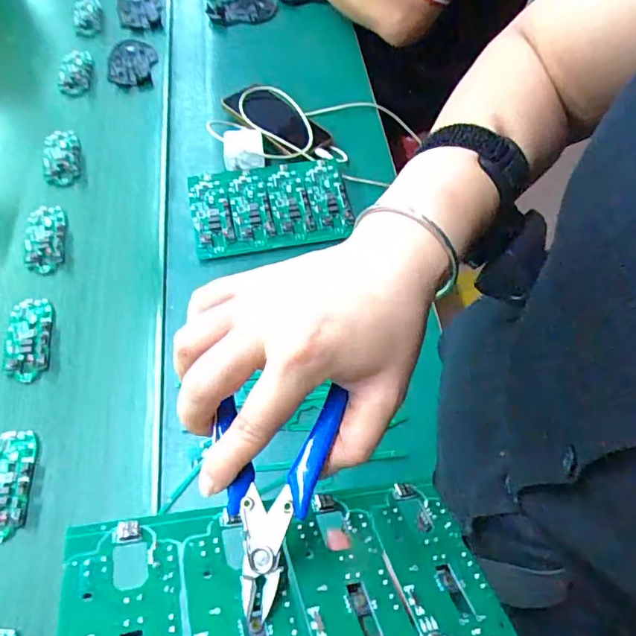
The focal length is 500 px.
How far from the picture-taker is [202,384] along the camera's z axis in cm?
21.4

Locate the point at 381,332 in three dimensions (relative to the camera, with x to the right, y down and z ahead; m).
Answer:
(0.028, 0.006, 0.220)

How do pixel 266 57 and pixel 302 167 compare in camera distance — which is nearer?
pixel 302 167

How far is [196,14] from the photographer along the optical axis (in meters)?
0.79

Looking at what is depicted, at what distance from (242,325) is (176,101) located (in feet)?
1.91

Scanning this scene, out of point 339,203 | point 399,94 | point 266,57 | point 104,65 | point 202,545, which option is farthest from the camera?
point 399,94

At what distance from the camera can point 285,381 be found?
0.21m

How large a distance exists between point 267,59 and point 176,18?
150 mm

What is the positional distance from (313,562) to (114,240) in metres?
0.49

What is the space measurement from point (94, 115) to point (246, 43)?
28.1 cm

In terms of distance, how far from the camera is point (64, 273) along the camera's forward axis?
1.914ft

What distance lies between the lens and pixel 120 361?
53.4 centimetres

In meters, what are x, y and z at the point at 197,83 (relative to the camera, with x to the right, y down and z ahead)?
(-0.172, -0.335, 0.721)

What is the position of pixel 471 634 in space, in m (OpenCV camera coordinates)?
(0.069, 0.141, 0.226)

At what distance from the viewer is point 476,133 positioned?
11.28 inches

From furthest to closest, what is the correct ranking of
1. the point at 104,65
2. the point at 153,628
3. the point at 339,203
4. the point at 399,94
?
the point at 399,94 → the point at 104,65 → the point at 339,203 → the point at 153,628

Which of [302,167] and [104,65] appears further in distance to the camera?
[104,65]

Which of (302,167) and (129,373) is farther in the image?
(302,167)

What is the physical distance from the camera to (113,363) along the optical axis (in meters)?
0.53

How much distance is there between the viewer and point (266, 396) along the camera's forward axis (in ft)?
0.69

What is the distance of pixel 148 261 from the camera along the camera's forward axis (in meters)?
0.60

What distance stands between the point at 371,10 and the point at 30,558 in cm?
79.8
